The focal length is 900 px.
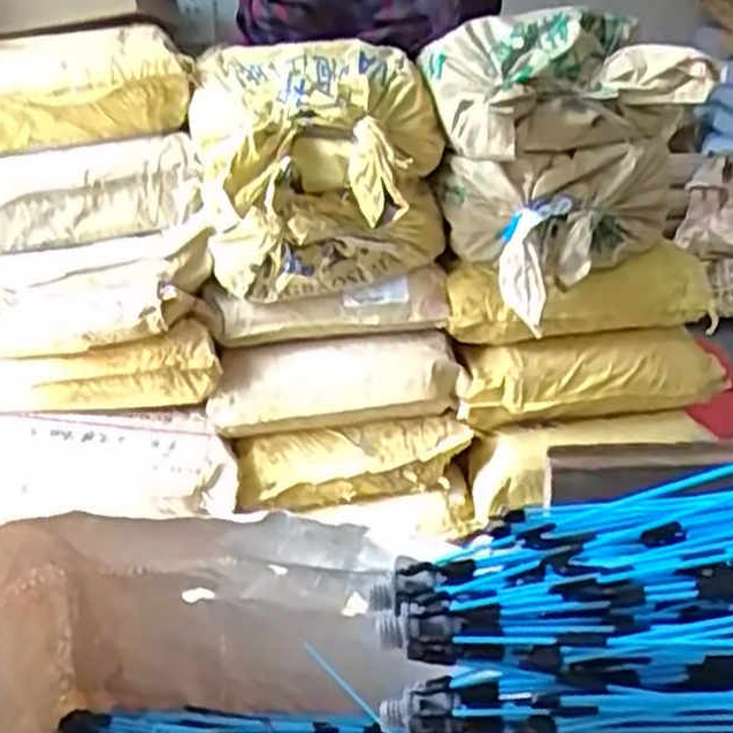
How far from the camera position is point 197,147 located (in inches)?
50.91

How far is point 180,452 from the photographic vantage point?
1.404 metres

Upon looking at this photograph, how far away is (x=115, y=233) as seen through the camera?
1322 mm

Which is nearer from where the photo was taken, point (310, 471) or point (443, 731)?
point (443, 731)

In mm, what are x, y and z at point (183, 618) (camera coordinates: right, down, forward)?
(-157, 217, 781)

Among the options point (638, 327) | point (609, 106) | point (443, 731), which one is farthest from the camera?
point (638, 327)

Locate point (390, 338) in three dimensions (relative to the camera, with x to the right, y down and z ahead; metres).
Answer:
(0.038, -0.043, 1.400)

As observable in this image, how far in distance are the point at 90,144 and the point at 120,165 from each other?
51 mm

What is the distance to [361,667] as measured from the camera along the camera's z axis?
2.547 feet

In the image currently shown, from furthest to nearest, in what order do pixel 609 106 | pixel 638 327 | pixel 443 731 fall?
pixel 638 327, pixel 609 106, pixel 443 731

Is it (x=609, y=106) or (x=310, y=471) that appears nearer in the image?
(x=609, y=106)

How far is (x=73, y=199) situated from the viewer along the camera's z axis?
1312 mm

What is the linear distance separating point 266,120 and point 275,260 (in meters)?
0.199

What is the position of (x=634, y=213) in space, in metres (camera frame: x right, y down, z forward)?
(0.403, -0.230, 1.337)

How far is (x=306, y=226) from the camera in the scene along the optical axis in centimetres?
122.4

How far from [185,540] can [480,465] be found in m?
0.835

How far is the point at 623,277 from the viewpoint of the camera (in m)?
1.359

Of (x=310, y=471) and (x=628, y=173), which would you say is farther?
(x=310, y=471)

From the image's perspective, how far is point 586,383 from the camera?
1406mm

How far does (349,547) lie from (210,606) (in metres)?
0.136

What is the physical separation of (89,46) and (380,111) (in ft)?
1.370

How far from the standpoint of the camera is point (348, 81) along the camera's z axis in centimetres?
127.1

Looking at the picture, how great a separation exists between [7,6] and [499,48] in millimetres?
703
